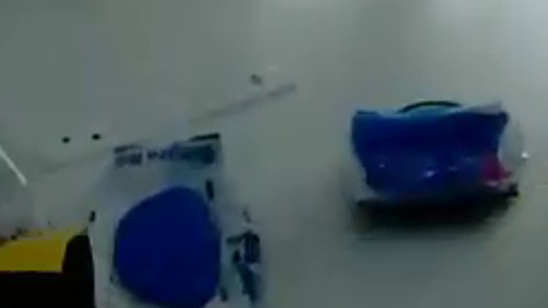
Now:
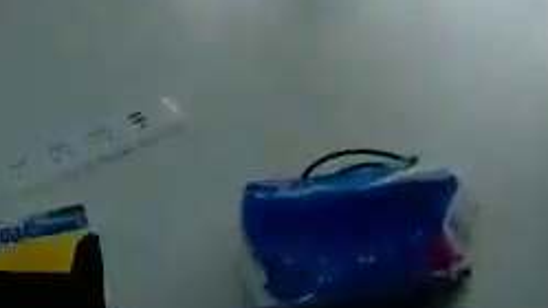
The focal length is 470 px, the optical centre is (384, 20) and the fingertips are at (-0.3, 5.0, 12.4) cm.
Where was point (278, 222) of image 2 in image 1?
[377, 137]
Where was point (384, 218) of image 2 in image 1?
[453, 139]
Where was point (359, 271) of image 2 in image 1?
[434, 177]
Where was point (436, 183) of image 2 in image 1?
[491, 116]
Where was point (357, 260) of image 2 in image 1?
[433, 169]
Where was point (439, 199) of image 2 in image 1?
[493, 128]
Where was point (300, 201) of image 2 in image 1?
[395, 121]
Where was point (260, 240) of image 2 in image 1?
[363, 149]
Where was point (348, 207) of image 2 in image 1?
[429, 130]
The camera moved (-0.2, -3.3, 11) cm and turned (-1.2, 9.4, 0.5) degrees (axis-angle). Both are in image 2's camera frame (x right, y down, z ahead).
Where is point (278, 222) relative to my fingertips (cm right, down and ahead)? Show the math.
Same point in image 1: (377, 137)
Lens distortion: too large to triangulate
Estimated depth ≈ 25.8 cm
Right of the camera ≈ -6.4 cm
Down from the camera ≈ 12.1 cm
From the fingertips = (right, down, depth) − fingertips = (-6.4, 12.1, 25.8) − (-0.3, 5.0, 12.4) = (-6.1, 7.1, 13.4) cm
Between the fingers? no
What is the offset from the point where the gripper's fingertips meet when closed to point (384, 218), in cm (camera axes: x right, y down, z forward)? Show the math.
Same point in image 1: (453, 139)
Lens distortion: too large to triangulate
Estimated depth ≈ 27.0 cm
Right of the camera ≈ 0.0 cm
Down from the camera ≈ 12.2 cm
From the fingertips = (right, down, depth) − fingertips = (0.0, 12.2, 27.0) − (-0.3, 5.0, 12.4) = (0.3, 7.2, 14.6) cm
Between the fingers? no
